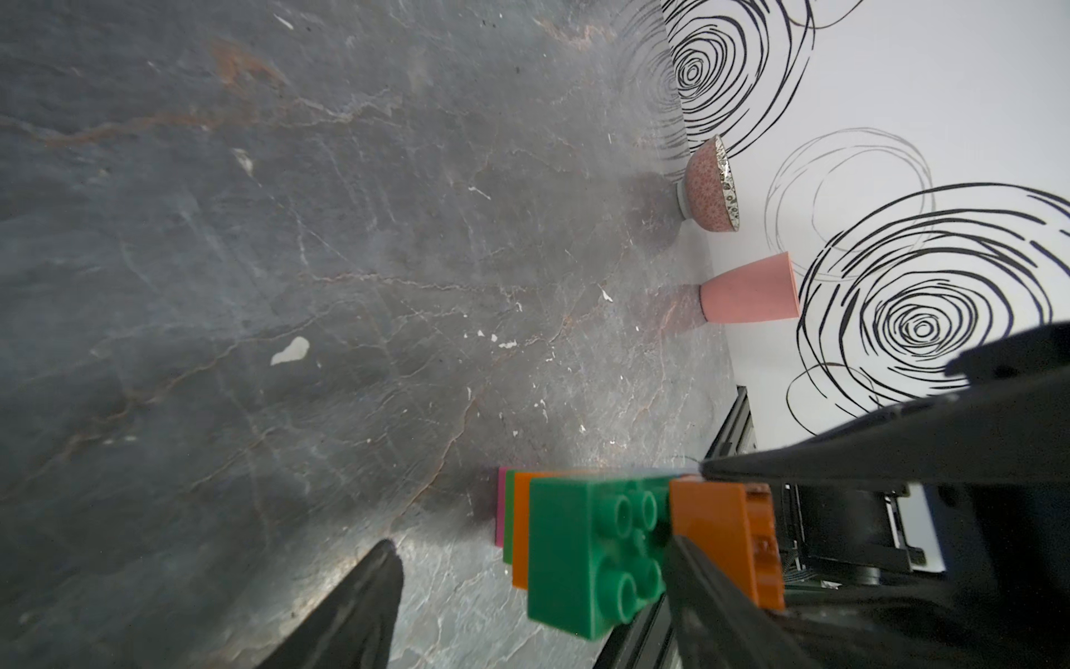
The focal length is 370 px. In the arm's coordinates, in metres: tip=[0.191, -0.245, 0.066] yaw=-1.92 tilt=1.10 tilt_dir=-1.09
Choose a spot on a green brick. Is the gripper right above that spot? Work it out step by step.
Green brick: pixel (579, 550)
Where the gripper would land: (530, 550)
Error right in the image ≈ 0.002 m
Error up in the image ≈ 0.002 m
Image right, in the arm's axes = (cos(yaw), sin(yaw)) = (cos(-1.92), sin(-1.92)) = (-0.342, -0.940)
Image up, in the arm's axes = (-sin(yaw), cos(yaw)) = (0.940, -0.342)
Move = error right · image right + error up · image up = 0.002 · (-0.342, -0.940) + 0.002 · (0.940, -0.342) = (0.001, -0.003) m
Target = tip + move = (0.191, -0.245) + (0.001, -0.003) = (0.192, -0.248) m
Length of the move = √(0.001² + (-0.003)²) = 0.003 m
Lined up (within 0.02 m)? 0.003 < 0.02, so yes
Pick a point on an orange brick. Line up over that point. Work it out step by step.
Orange brick: pixel (725, 532)
Where the gripper would land: (530, 550)
Error right in the image ≈ 0.032 m
Error up in the image ≈ 0.003 m
Image right, in the arm's axes = (cos(yaw), sin(yaw)) = (cos(-1.92), sin(-1.92)) = (-0.342, -0.940)
Image up, in the arm's axes = (-sin(yaw), cos(yaw)) = (0.940, -0.342)
Move = error right · image right + error up · image up = 0.032 · (-0.342, -0.940) + 0.003 · (0.940, -0.342) = (-0.008, -0.031) m
Target = tip + move = (0.191, -0.245) + (-0.008, -0.031) = (0.183, -0.276) m
Length of the move = √((-0.008)² + (-0.031)²) = 0.032 m
Lined up to begin with (within 0.02 m)? 0.032 ≥ 0.02, so no
